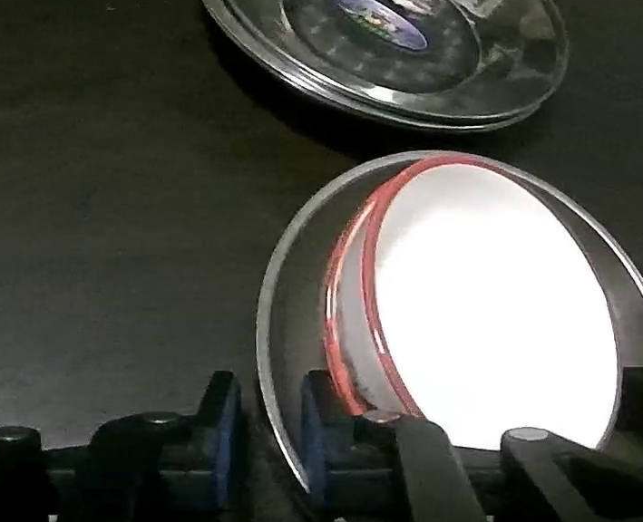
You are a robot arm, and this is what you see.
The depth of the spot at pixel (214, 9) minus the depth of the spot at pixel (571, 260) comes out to 2.0 inches.
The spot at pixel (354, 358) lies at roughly 5.1 inches from the camera.
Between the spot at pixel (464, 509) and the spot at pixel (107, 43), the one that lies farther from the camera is the spot at pixel (107, 43).
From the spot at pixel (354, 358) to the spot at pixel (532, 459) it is 1.9 inches.
